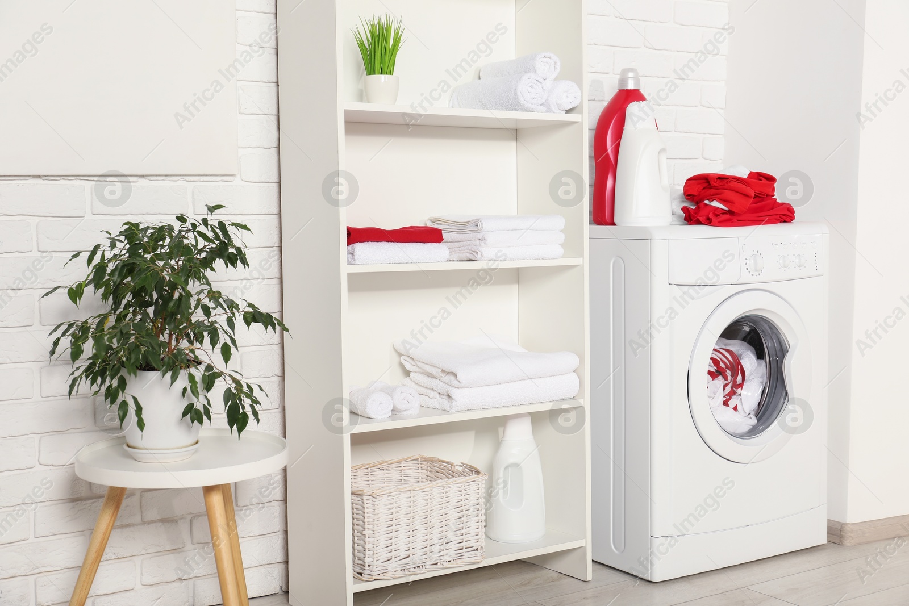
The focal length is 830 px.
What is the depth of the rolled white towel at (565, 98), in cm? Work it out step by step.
Endpoints: (546, 98), (581, 98)
Actual size ≈ 8.3 cm
Size in the image = 581 - 546 = 35 px
Depth = focal length · actual size / size in the image = 830 · 8.3 / 35 = 196.8 cm
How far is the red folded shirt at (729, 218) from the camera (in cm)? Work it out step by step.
Endpoints: (684, 218), (793, 208)
Actual size ≈ 28.5 cm
Size in the image = √((793 - 684)² + (218 - 208)²) = 109 px
Depth = focal length · actual size / size in the image = 830 · 28.5 / 109 = 217.0 cm
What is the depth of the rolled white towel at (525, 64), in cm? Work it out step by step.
Endpoints: (482, 66), (560, 66)
Actual size ≈ 18.4 cm
Size in the image = 560 - 482 = 78 px
Depth = focal length · actual size / size in the image = 830 · 18.4 / 78 = 195.8 cm
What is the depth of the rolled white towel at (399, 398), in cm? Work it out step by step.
Endpoints: (368, 387), (419, 397)
Actual size ≈ 11.6 cm
Size in the image = √((419 - 368)² + (397 - 387)²) = 52 px
Depth = focal length · actual size / size in the image = 830 · 11.6 / 52 = 185.2 cm
